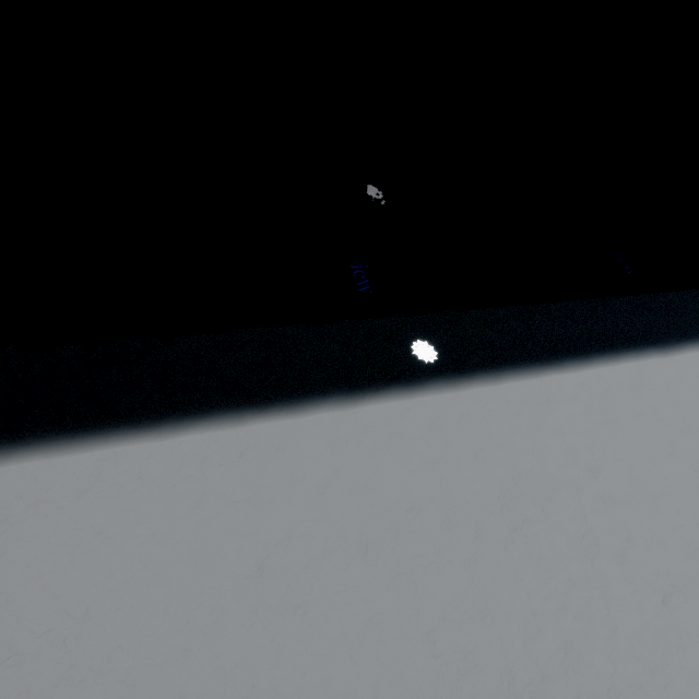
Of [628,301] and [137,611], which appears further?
[628,301]

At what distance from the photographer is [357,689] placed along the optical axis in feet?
4.48

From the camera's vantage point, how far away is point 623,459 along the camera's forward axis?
2156 millimetres

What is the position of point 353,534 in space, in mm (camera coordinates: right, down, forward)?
(18, 867, 1638)

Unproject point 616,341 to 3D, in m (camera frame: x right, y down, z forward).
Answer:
(2.05, -0.06, 2.68)

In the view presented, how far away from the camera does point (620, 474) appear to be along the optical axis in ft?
6.86

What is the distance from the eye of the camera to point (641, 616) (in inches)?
67.2

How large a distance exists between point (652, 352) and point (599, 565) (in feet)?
5.77

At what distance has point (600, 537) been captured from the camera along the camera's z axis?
1.86 meters

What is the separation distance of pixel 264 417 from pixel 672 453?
2569 millimetres

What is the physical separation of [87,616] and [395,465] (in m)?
1.40

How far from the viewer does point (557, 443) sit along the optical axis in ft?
6.93

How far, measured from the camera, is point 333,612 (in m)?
1.49

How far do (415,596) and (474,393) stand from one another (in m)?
1.14

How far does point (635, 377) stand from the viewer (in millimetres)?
2518

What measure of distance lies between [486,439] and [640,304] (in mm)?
2121

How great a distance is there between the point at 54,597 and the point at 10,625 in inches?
5.4

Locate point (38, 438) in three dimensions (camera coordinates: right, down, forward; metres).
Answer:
(-1.42, 0.41, 1.59)

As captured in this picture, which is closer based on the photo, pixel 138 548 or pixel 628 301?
pixel 138 548

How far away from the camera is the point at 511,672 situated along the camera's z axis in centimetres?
150

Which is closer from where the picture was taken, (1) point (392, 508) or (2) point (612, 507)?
(1) point (392, 508)

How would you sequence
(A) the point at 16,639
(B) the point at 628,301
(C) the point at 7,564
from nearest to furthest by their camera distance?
1. (A) the point at 16,639
2. (C) the point at 7,564
3. (B) the point at 628,301

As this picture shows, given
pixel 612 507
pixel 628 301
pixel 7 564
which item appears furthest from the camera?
pixel 628 301
